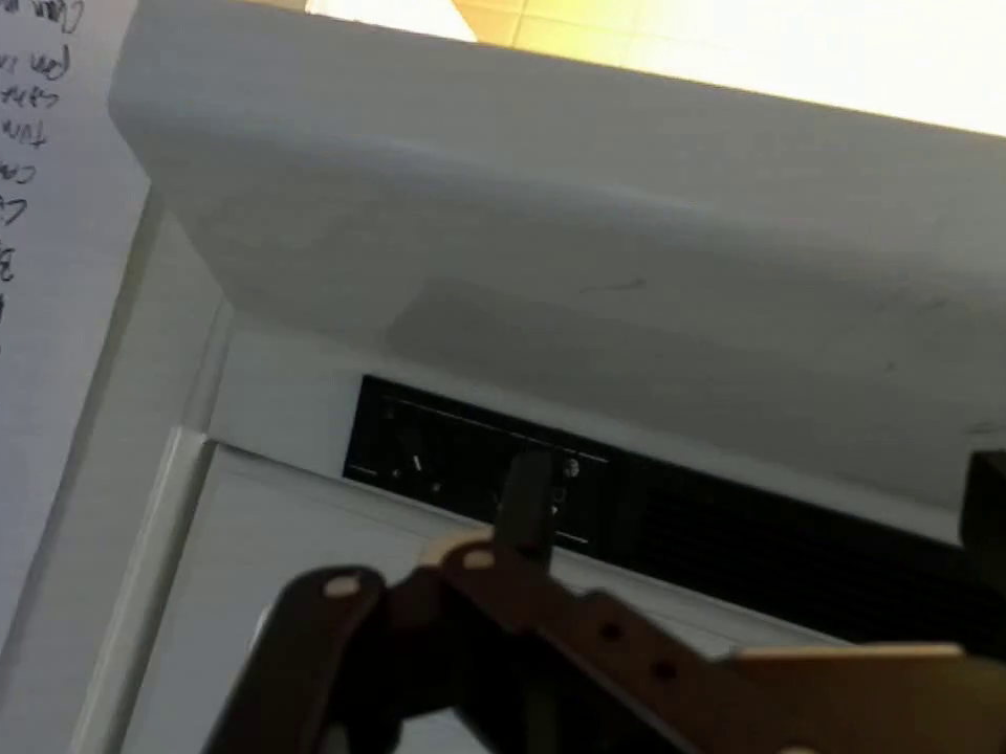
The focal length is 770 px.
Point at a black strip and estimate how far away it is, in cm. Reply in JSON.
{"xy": [665, 513], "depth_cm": 32.8}
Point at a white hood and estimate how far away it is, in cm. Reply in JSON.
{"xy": [676, 241], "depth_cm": 20.1}
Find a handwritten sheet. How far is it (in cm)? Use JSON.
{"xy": [16, 315], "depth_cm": 41.4}
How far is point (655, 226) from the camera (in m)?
0.20
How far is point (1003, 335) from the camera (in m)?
0.19
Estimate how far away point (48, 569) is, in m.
0.40
